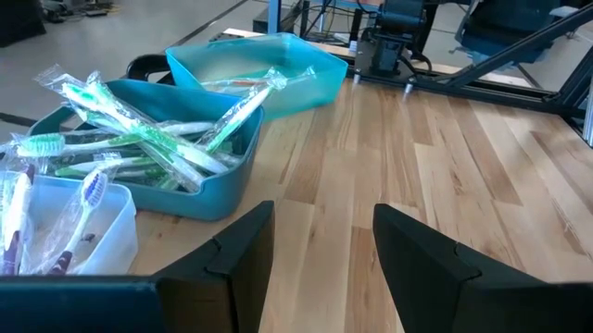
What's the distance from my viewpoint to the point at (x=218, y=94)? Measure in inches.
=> Around 14.2 in.
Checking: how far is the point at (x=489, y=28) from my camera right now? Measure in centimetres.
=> Estimated at 229.5 cm.
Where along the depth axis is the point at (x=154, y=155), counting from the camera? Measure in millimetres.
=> I'd estimate 302 mm.
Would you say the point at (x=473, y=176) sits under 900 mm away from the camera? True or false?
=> true
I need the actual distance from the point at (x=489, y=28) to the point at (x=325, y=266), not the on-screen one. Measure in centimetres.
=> Around 274.6 cm.
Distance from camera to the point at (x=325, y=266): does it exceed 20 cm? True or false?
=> true
